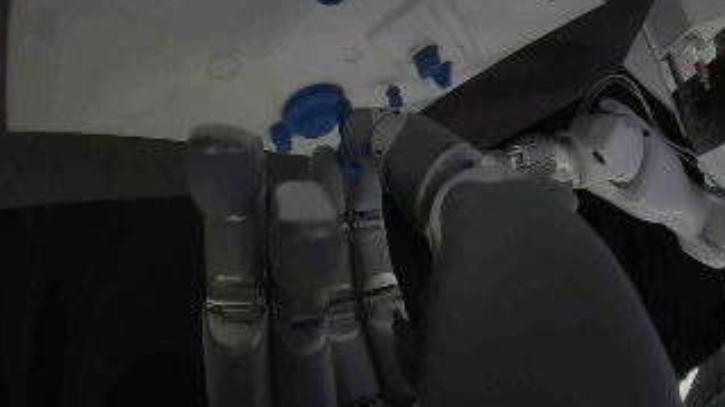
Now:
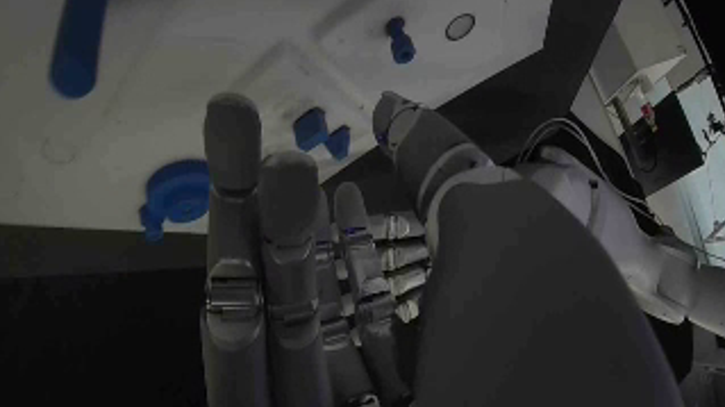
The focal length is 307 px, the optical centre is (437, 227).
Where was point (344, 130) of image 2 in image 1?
[448, 65]
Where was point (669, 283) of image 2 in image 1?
[712, 228]
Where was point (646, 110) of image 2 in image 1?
[699, 67]
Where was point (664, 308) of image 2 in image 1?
[707, 251]
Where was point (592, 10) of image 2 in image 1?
out of view
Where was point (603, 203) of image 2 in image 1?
[654, 151]
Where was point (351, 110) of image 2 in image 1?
[455, 48]
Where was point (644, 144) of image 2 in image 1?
[696, 102]
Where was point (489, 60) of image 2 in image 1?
[564, 12]
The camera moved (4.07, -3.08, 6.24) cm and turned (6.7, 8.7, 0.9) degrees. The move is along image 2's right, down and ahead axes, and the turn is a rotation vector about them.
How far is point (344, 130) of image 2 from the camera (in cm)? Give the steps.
Match in image 1: (448, 65)
Lens distortion: too large to triangulate
Depth by eye ≈ 23.6 cm
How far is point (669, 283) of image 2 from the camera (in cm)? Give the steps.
Match in image 1: (712, 228)
Lens distortion: too large to triangulate
Depth by eye ≈ 44.2 cm
